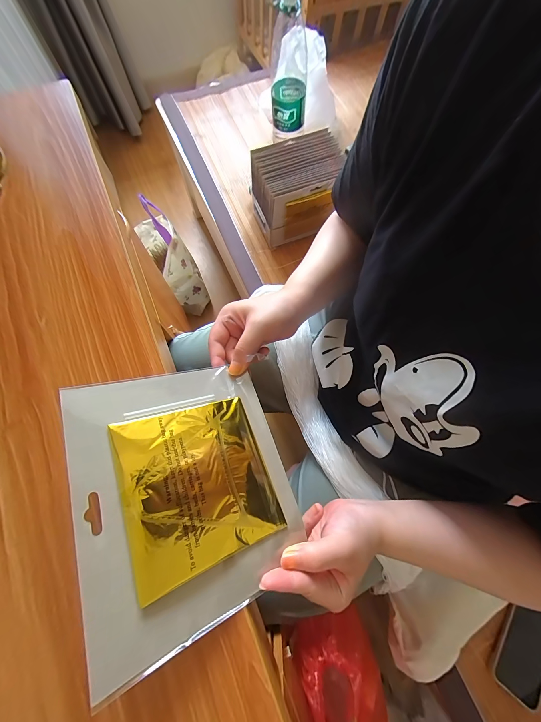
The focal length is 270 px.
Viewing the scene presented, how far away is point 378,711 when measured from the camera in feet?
1.493

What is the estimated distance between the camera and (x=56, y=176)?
34.2 cm

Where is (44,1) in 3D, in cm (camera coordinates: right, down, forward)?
(-82.3, -131.2, 99.6)

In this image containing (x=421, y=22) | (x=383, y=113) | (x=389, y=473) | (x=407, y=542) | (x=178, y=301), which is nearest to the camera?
(x=421, y=22)

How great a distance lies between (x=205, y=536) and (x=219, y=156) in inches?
37.51

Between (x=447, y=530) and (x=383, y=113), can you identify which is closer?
(x=383, y=113)

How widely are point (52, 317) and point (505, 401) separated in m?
0.410

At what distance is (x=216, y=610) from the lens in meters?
0.195

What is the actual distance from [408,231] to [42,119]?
493 mm

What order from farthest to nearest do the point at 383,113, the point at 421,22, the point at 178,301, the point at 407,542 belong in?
the point at 178,301 > the point at 407,542 > the point at 383,113 > the point at 421,22

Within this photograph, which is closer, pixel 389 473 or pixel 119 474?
pixel 119 474

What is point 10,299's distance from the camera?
0.286 m

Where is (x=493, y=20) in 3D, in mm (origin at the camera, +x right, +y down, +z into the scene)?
(124, -190, 152)

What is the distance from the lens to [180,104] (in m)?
0.862

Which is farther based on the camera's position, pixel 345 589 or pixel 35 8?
pixel 35 8

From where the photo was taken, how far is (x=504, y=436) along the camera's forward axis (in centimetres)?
20.4

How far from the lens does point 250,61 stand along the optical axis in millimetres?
1424

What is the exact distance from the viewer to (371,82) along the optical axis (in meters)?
0.912

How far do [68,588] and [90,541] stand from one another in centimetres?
6.9

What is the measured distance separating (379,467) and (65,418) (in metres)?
0.388

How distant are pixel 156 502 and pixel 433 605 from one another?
506 millimetres

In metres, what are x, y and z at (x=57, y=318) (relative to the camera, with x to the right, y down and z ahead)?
(-0.218, -0.044, 0.280)

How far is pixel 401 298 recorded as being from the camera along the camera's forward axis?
25.8 cm
